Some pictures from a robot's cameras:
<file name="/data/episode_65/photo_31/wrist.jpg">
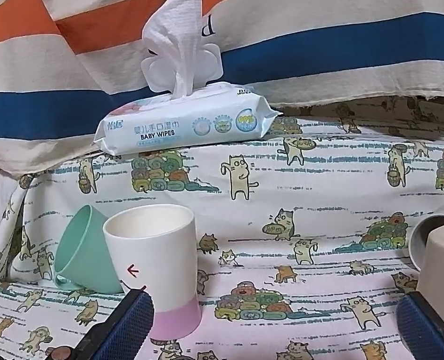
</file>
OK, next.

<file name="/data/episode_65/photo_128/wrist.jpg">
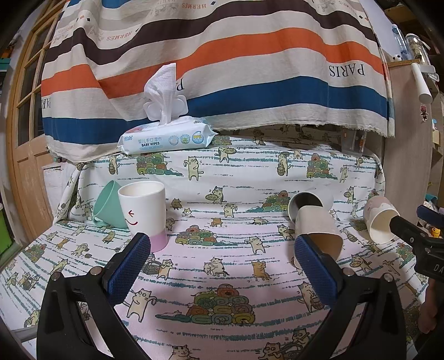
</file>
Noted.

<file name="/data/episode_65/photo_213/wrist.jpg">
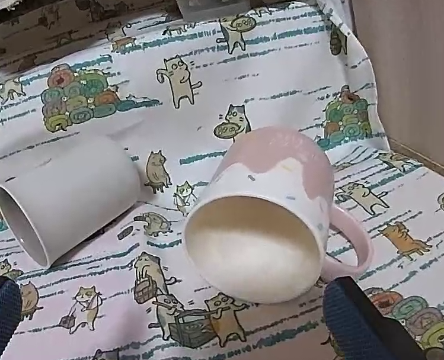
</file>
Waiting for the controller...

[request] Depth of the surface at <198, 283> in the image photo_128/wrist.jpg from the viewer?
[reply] 7.8 inches
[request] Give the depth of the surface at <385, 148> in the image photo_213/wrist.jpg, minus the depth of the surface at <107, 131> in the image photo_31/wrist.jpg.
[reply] 2.2 inches
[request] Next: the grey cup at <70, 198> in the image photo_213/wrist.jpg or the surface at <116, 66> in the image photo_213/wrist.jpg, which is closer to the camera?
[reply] the grey cup at <70, 198> in the image photo_213/wrist.jpg
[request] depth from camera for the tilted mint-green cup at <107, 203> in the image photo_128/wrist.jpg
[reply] 10.9 inches
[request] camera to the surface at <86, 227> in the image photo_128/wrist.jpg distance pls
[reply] 11.8 inches
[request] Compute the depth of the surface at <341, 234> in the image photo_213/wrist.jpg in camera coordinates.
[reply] 10.2 inches
